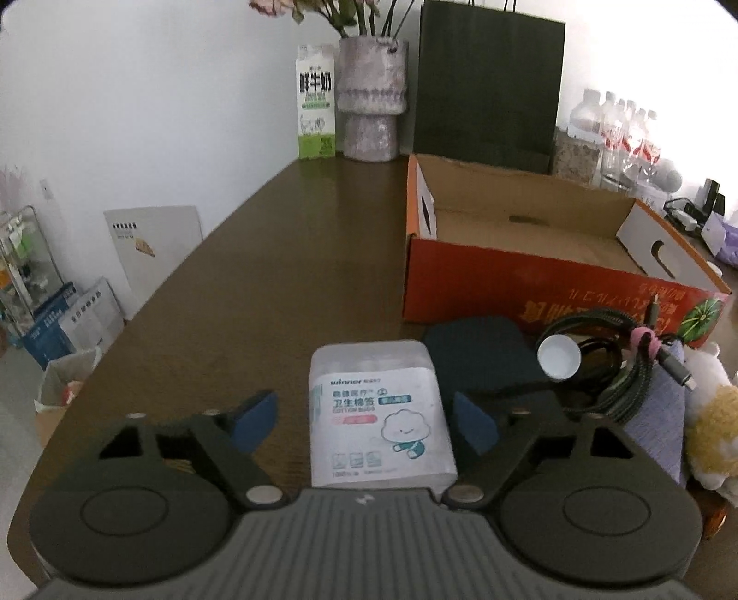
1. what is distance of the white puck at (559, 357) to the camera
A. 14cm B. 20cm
B. 20cm
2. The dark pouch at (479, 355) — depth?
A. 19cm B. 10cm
A. 19cm
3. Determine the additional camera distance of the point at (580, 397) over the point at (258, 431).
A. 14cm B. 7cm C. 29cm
B. 7cm
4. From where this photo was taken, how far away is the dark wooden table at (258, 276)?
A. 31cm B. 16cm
A. 31cm
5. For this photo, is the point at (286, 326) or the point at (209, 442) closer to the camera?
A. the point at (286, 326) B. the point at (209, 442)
B. the point at (209, 442)
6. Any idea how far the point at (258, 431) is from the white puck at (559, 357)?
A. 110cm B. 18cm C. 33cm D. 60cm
B. 18cm
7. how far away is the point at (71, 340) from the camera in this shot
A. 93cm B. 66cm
A. 93cm
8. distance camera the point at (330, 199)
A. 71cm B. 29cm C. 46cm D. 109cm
C. 46cm
